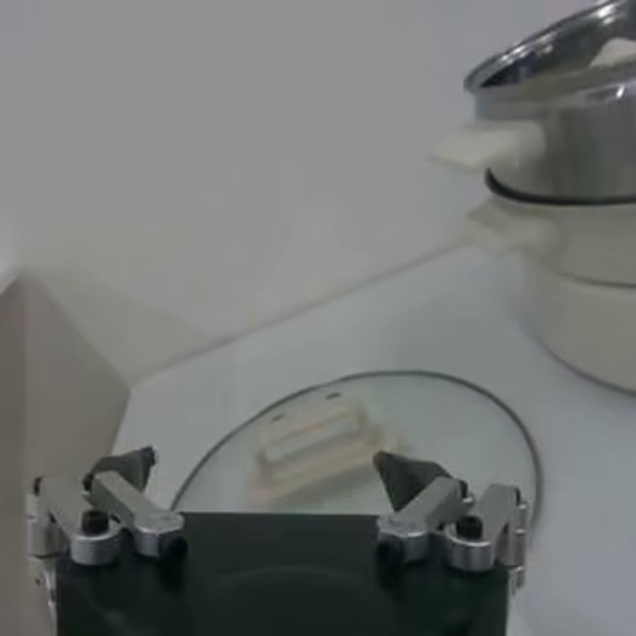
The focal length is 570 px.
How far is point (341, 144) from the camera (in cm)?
63.8
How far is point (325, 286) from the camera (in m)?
0.70
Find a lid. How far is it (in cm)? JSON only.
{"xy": [289, 464], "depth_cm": 40.3}
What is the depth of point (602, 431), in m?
0.37
